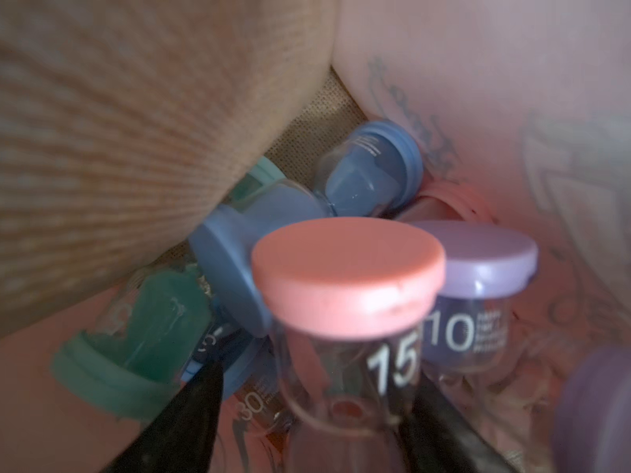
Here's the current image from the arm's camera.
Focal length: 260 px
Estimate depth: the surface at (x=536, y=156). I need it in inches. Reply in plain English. The estimated depth of the surface at (x=536, y=156) from the camera is 3.1 inches.
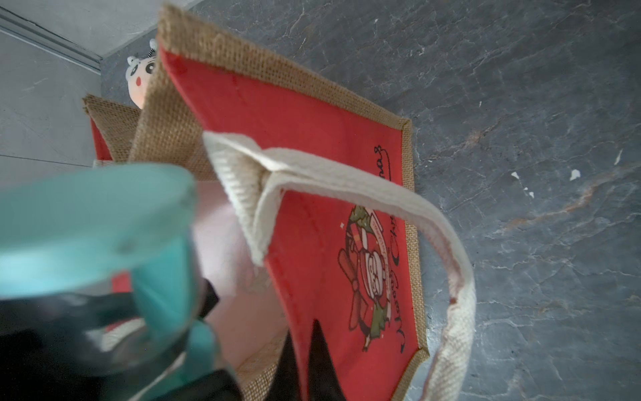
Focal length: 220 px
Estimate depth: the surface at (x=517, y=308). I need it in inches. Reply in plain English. The estimated depth of the surface at (x=517, y=308) from the camera is 9.8 inches.
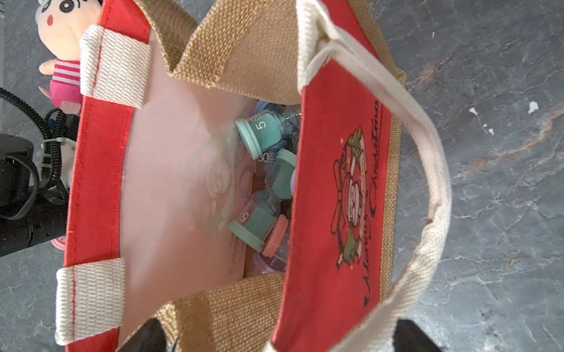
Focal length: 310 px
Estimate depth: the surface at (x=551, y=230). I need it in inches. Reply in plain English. The estimated depth of the surface at (x=551, y=230) from the camera is 10.9 inches.
